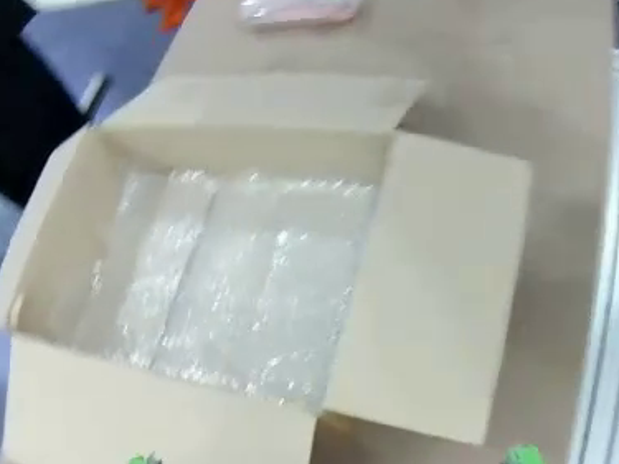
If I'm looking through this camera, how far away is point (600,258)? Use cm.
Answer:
51.8 cm
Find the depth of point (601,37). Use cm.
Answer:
63.5 cm
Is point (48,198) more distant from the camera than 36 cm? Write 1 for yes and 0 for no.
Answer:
1
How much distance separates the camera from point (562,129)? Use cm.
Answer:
59.2 cm
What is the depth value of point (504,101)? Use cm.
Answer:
62.8 cm
